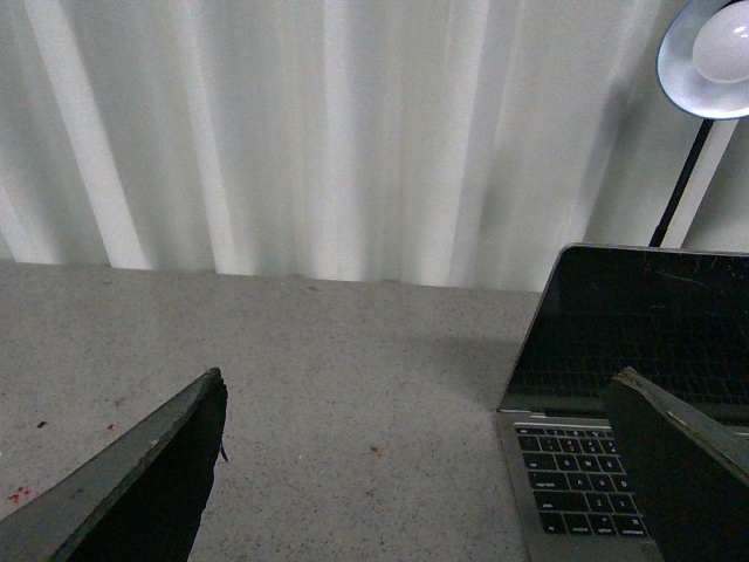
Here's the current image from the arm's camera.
L/R of the laptop at 664,313 w.r.t. gripper:
right
the laptop at 664,313 forward distance from tips along the approach axis:
21.3cm
